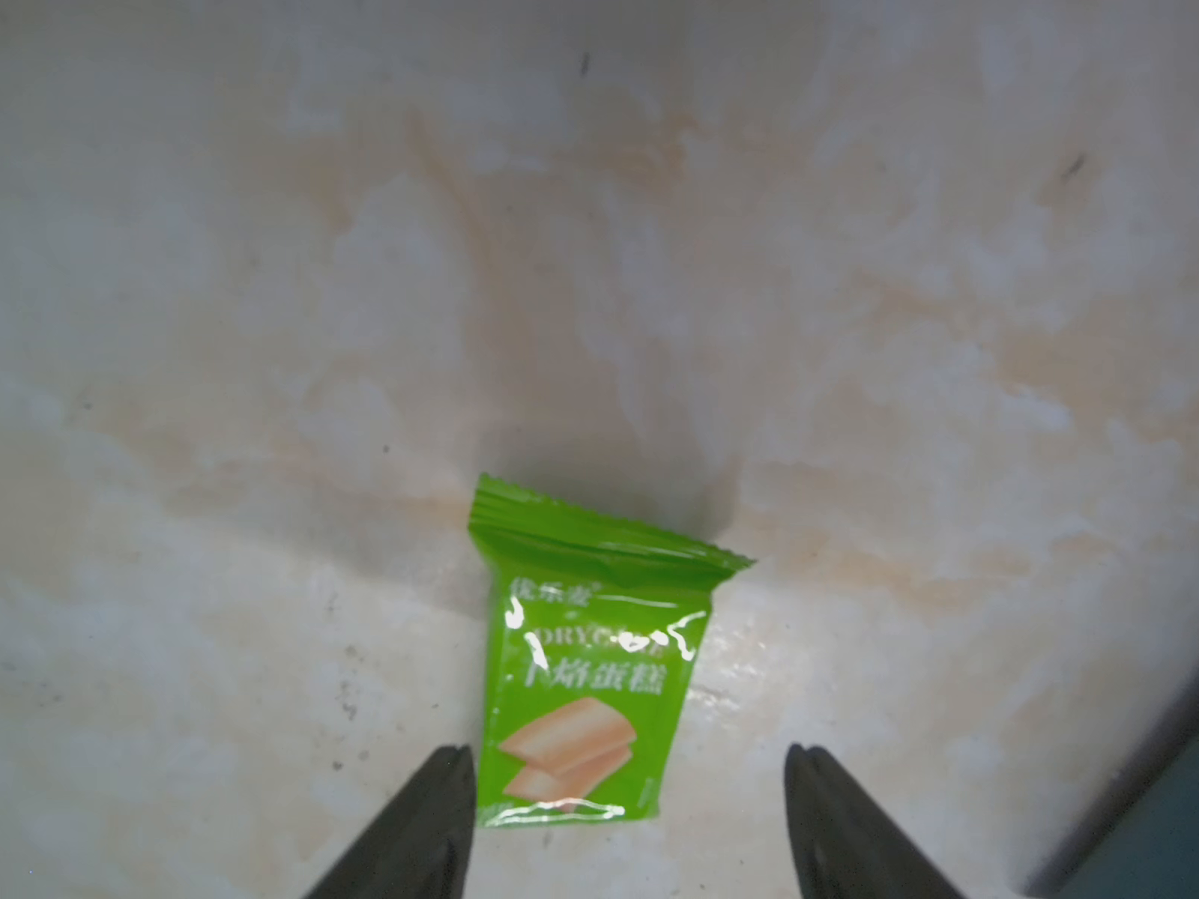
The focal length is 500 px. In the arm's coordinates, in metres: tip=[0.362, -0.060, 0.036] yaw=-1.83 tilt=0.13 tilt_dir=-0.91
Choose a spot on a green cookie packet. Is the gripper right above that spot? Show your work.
Green cookie packet: at (600, 601)
Where the gripper would land: (601, 702)
Error right in the picture ~ -0.001 m
Error up in the picture ~ 0.023 m
Picture right, in the arm's axes = (cos(yaw), sin(yaw)) = (cos(-1.83), sin(-1.83)) = (-0.256, -0.967)
Picture up, in the arm's axes = (-sin(yaw), cos(yaw)) = (0.967, -0.256)
Move = error right * picture right + error up * picture up = -0.001 * (-0.256, -0.967) + 0.023 * (0.967, -0.256) = (0.022, -0.005) m
Target = tip + move = (0.362, -0.060) + (0.022, -0.005) = (0.384, -0.065) m
Length of the move = sqrt(0.022**2 + (-0.005)**2) = 0.023 m
Lined up (within 0.02 m)? 0.023 >= 0.02, so no
